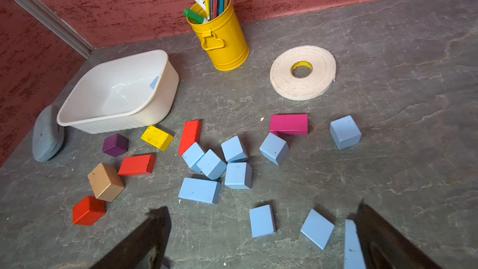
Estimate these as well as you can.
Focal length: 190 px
Operator: how wide the white tub is?
A) 25.8 centimetres
B) 53.5 centimetres
Robot: A) 25.8 centimetres
Operator: 2 centimetres of clearance, enough for the skewed blue cube @ (346,133)?
A) No
B) Yes
Robot: A) No
Operator: Could you figure out which of the white tub and the red block @ (89,210) is farther away?
A) the red block
B) the white tub
Robot: B) the white tub
Operator: Not the pixel distance, the real one: how far is the red block @ (89,210) from the white tub @ (112,101)?
A) 10.7 centimetres
B) 17.0 centimetres
C) 6.7 centimetres
D) 26.9 centimetres
Robot: D) 26.9 centimetres
